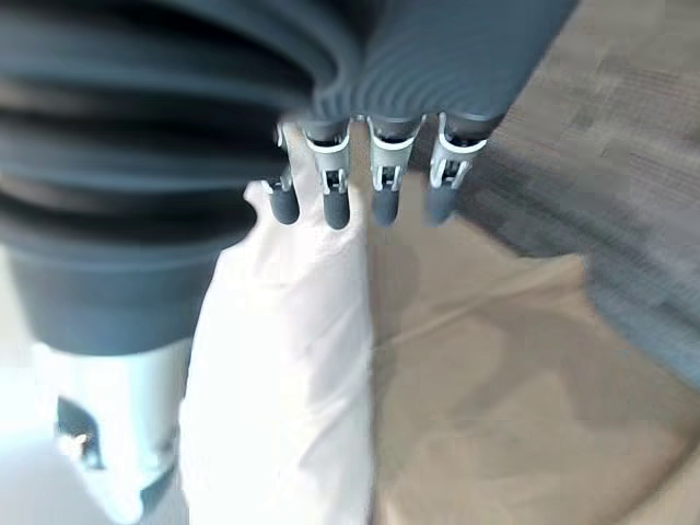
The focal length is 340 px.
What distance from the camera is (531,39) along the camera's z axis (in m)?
0.062

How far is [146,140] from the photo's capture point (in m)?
0.050

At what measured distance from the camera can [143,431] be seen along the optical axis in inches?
3.45

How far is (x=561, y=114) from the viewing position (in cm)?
62.4

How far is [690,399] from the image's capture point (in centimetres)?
32.4

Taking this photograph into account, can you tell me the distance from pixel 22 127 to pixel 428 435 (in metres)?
0.358

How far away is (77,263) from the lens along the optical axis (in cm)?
5.7

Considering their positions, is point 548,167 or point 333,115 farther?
point 548,167

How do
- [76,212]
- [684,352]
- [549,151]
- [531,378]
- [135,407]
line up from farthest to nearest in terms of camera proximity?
[549,151] → [684,352] → [531,378] → [135,407] → [76,212]

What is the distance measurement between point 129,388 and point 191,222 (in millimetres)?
44

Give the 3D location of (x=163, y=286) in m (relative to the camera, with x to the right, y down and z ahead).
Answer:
(-0.032, 0.001, 0.066)

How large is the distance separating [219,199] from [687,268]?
2.238ft

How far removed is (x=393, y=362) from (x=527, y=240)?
19.18 inches

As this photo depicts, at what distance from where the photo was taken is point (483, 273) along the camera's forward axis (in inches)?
15.85

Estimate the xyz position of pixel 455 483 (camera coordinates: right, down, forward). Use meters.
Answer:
(0.109, 0.182, 0.309)

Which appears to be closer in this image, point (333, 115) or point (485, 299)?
point (333, 115)

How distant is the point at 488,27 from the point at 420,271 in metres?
0.369

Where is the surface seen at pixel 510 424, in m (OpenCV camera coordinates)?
(0.165, 0.136, 0.323)

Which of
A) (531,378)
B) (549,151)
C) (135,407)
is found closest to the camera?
(135,407)

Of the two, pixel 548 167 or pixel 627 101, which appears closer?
pixel 627 101

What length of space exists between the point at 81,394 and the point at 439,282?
0.374 metres

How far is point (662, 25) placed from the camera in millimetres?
490

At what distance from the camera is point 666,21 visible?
48.6cm
